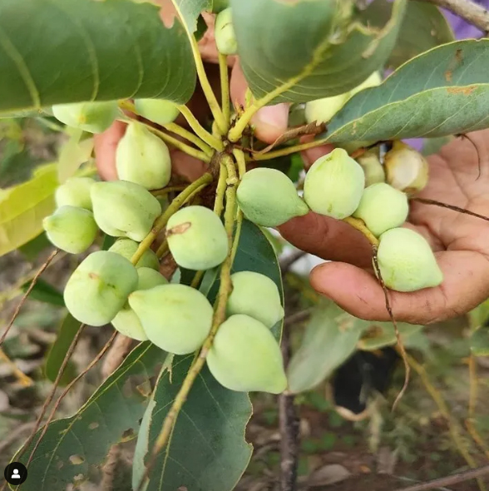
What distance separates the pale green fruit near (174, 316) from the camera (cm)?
The camera sees the pale green fruit near (174, 316) at a depth of 21.7 cm.
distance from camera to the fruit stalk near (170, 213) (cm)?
The camera sees the fruit stalk near (170, 213) at a depth of 24.8 cm.
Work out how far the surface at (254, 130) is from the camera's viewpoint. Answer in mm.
Measured from the camera, the surface at (254, 130) is 274 mm away.
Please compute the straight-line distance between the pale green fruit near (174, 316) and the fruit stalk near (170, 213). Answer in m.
The estimated distance from the fruit stalk near (170, 213) to the pale green fruit near (174, 316) is 0.043 m.
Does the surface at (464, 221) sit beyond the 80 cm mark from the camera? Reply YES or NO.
NO
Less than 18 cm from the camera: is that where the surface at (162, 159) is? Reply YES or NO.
NO
